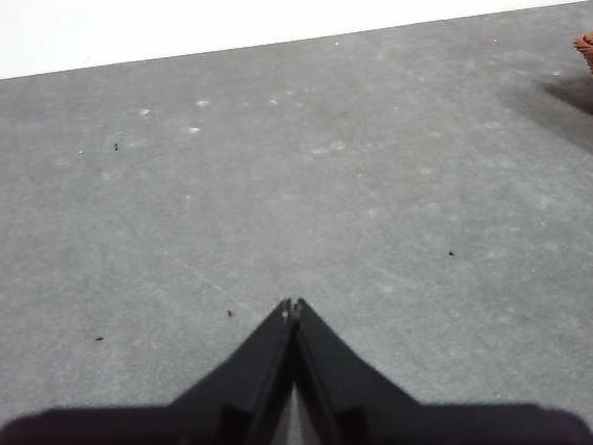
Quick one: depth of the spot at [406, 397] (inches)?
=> approx. 3.2 inches
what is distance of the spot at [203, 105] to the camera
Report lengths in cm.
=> approx. 53.9 centimetres
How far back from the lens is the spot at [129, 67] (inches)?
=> approx. 26.4 inches
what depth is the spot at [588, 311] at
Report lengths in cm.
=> approx. 26.5 centimetres
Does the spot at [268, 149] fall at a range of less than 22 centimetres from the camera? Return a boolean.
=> false
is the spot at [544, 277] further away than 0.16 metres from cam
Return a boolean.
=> true
